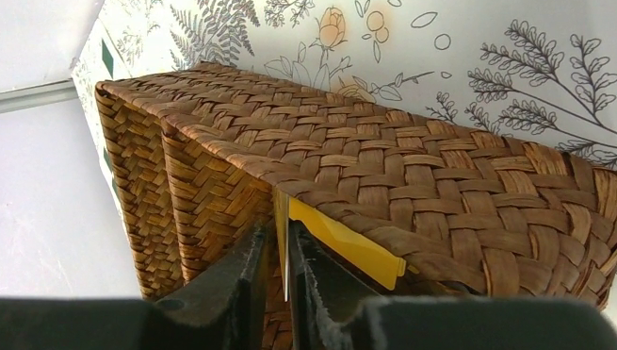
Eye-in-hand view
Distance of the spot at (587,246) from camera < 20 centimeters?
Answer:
yes
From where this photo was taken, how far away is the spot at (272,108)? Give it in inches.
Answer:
I'd estimate 7.0 inches.
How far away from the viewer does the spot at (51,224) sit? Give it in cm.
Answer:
That's 71.9 centimeters.
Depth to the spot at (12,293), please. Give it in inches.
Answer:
26.7 inches or so.
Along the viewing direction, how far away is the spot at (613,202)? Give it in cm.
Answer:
It's roughly 11.6 centimeters from the lens.
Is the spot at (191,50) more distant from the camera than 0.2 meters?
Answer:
yes
